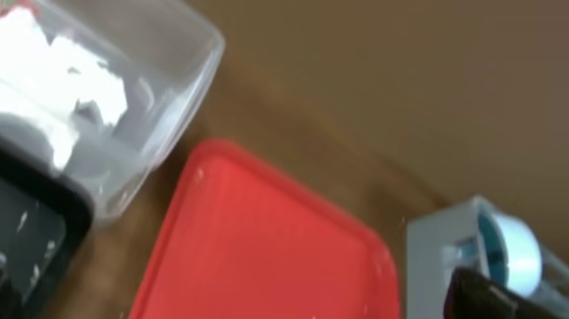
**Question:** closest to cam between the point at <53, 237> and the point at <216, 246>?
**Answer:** The point at <53, 237>

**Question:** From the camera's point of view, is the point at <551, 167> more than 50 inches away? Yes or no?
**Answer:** No

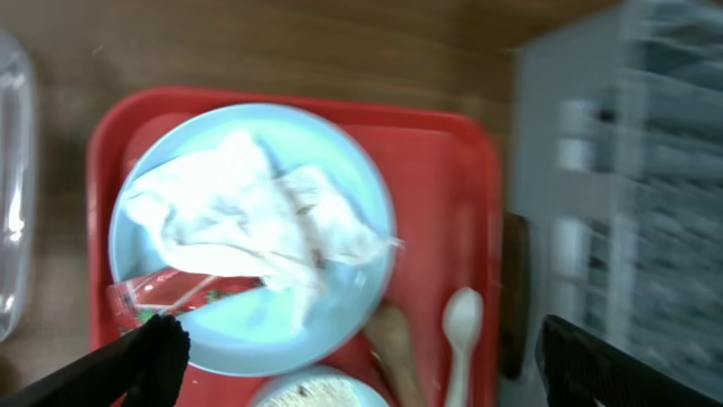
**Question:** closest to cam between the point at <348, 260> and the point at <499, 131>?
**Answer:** The point at <348, 260>

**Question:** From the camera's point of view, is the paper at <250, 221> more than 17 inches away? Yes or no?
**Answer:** No

